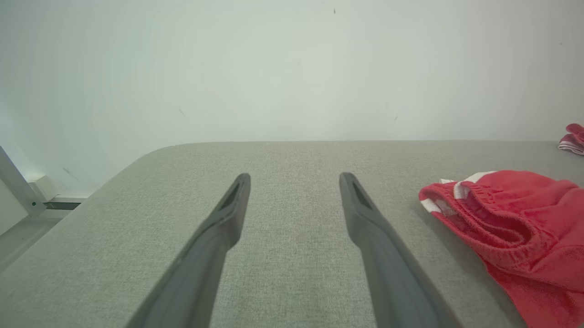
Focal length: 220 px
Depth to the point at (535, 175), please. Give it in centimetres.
23.2

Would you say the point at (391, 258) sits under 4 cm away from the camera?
no

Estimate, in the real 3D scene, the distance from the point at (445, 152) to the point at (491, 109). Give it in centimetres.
35.0

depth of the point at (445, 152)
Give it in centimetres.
39.7

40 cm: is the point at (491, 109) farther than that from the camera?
yes

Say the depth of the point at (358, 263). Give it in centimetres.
21.2

